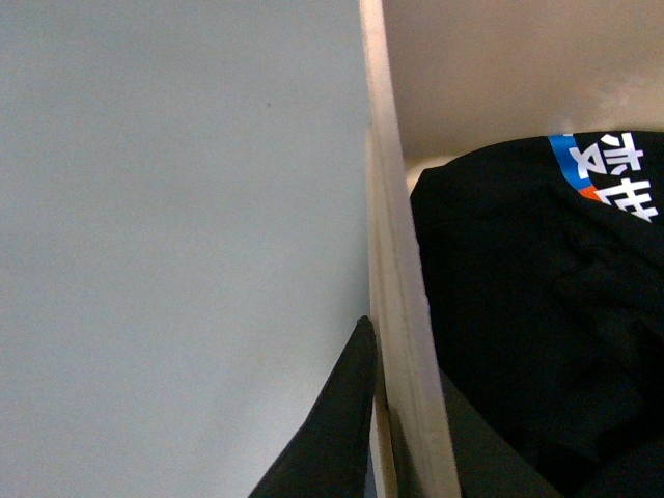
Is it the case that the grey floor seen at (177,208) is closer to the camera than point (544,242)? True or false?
false
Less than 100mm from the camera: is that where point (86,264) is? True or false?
false
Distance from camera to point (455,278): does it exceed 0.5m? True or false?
false
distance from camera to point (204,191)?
36.0cm.
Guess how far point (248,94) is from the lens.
38.2cm or so.
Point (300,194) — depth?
About 35.2cm from the camera.
